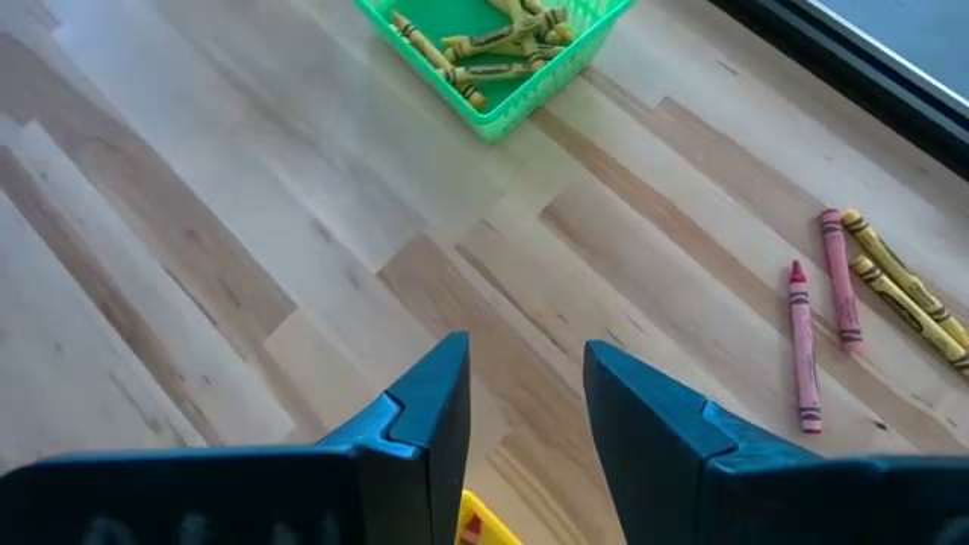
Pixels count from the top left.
Input: After a vertical flip of this frame, where would the red crayon at (809,400) appear: right or left?
Output: right
Input: To push the yellow crayon at (856,226) aside, should the gripper travel along the right or left part of the frame?
Output: right
